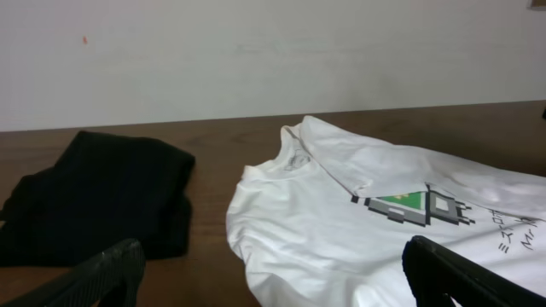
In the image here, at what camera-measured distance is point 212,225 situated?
1.099 ft

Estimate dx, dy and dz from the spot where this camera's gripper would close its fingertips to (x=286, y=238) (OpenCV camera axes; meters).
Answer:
(0.014, 0.064, 0.225)

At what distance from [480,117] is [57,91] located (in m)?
0.92

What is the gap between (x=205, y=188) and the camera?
39.5cm

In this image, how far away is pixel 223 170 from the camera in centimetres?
43.5

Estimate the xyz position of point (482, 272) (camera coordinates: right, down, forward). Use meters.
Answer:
(0.054, 0.031, 0.071)

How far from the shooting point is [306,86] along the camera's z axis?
2.015 ft

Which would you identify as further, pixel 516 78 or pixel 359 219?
pixel 516 78

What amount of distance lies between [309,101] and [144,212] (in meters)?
0.43

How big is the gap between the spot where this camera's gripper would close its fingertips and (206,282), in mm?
208

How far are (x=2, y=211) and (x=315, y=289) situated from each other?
37.2 centimetres

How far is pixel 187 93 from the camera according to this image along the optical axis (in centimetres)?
56.9

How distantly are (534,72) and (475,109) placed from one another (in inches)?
7.50

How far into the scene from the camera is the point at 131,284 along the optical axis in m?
0.09

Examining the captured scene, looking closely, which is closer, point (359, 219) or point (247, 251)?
point (247, 251)

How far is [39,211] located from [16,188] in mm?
83

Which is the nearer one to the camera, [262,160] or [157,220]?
[157,220]

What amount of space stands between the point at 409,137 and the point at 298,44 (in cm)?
29.4

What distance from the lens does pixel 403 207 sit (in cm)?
37.2

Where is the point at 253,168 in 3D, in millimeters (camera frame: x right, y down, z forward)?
(-32, 22, 421)

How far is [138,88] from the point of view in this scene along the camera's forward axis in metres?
0.55

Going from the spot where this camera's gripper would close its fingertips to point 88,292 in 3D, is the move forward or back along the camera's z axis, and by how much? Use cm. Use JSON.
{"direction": "back", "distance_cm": 2.8}

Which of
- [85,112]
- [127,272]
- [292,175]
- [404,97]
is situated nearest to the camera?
[127,272]

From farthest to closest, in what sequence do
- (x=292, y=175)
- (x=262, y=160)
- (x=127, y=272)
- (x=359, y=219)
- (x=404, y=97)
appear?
(x=404, y=97), (x=262, y=160), (x=292, y=175), (x=359, y=219), (x=127, y=272)

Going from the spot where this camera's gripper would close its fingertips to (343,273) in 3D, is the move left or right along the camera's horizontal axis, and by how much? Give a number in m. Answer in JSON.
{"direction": "right", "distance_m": 0.071}

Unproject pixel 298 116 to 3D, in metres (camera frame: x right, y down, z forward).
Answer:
(0.052, -0.085, 0.631)

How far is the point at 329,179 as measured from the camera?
422mm
